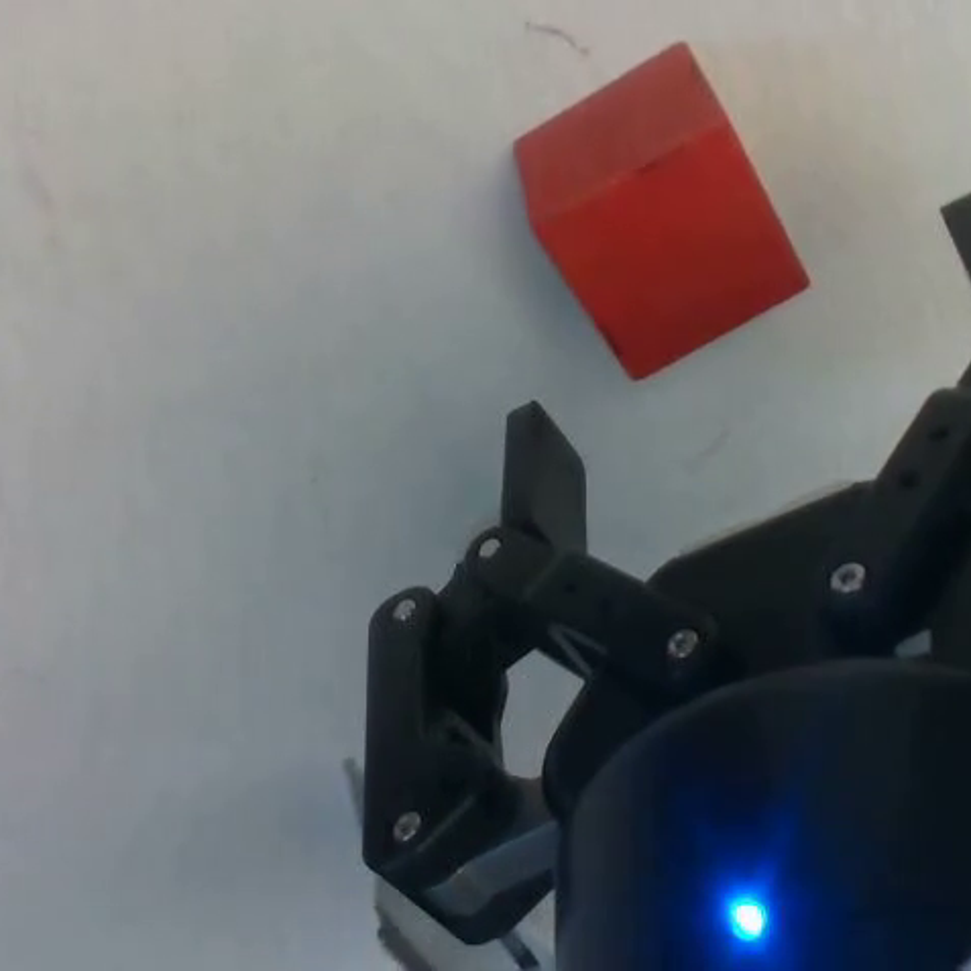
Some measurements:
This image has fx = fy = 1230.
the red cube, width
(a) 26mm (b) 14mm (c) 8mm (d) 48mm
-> (d)
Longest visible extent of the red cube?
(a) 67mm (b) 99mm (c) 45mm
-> (a)
